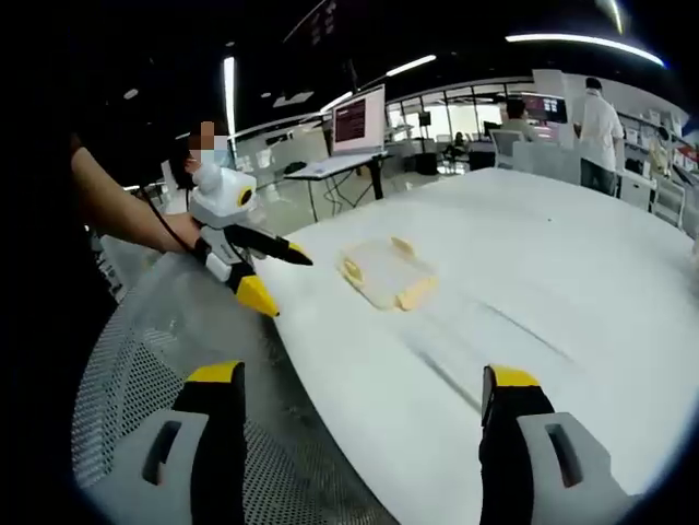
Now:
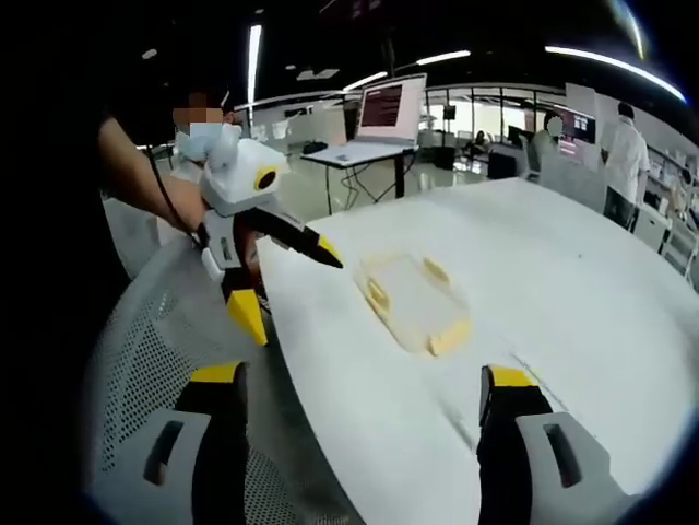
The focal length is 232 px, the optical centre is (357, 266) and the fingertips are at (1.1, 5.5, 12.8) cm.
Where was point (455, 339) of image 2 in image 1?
[421, 295]
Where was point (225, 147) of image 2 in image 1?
[211, 174]
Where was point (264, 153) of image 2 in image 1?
[245, 177]
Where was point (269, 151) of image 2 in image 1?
[249, 177]
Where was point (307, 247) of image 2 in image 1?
[281, 252]
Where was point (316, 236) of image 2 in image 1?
[286, 242]
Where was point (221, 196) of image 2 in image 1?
[214, 213]
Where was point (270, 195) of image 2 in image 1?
[247, 212]
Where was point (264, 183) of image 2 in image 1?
[244, 199]
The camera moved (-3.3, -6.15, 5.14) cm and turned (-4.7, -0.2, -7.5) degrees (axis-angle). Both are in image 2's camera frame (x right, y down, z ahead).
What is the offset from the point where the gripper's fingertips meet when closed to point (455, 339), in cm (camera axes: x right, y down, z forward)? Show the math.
Same point in image 1: (421, 295)
Lens distortion: too large to triangulate
Estimated depth ≈ 25.2 cm
Right of the camera ≈ 11.8 cm
Down from the camera ≈ 8.8 cm
Offset = (right, down, depth) - fingertips = (11.8, 8.8, 25.2) - (1.1, 5.5, 12.8) = (10.7, 3.3, 12.4) cm
Between the fingers? no
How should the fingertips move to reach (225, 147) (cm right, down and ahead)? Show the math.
Same point in image 1: (211, 174)
Lens distortion: too large to triangulate
Estimated depth ≈ 16.1 cm
Right of the camera ≈ -11.7 cm
Down from the camera ≈ -10.5 cm
Offset = (right, down, depth) - fingertips = (-11.7, -10.5, 16.1) - (1.1, 5.5, 12.8) = (-12.8, -16.0, 3.3) cm
Between the fingers? no
